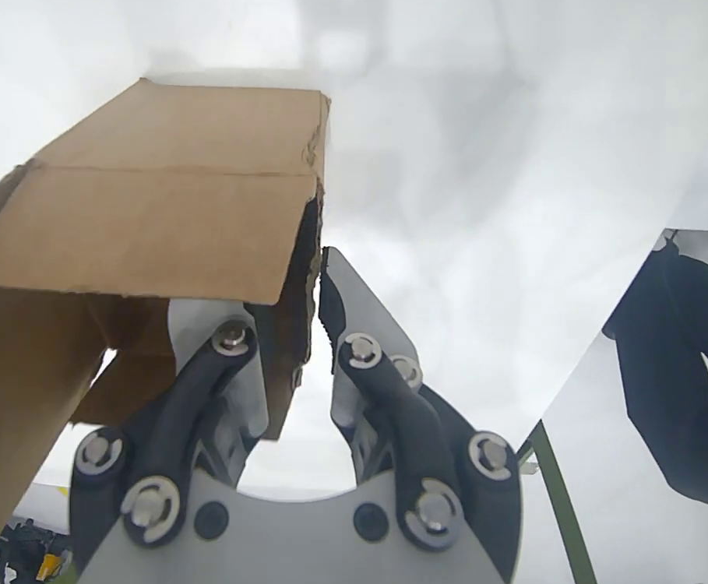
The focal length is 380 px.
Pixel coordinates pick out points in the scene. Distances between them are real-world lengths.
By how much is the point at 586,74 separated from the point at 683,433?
826mm

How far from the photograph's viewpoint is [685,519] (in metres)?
2.14

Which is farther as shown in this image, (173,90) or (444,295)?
(444,295)

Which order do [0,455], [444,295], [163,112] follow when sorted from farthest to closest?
[444,295] → [163,112] → [0,455]

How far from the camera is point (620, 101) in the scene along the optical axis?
163mm

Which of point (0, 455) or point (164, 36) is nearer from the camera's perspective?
point (0, 455)

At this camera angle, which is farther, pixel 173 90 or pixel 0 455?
pixel 173 90

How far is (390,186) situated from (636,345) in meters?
0.91

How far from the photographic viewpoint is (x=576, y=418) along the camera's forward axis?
1.52m

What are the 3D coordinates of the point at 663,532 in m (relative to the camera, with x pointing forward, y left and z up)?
(2.278, -1.732, -1.348)

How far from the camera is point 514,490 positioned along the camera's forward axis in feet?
0.24

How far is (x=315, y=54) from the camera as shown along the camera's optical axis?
0.14m

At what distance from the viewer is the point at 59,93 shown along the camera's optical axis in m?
0.14

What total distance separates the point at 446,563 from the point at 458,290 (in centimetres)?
18.4

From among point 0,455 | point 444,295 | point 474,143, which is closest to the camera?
point 0,455

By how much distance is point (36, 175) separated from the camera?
0.08 meters

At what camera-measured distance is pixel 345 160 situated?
0.559 ft

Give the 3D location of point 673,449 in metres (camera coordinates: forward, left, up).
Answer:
(0.734, -0.570, -0.281)

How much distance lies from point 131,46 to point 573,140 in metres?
0.19

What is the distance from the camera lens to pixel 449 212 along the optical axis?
19.5 centimetres

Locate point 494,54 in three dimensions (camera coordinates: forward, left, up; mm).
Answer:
(145, -56, 93)

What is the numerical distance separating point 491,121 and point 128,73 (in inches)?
6.15

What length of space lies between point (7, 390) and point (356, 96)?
0.16 metres
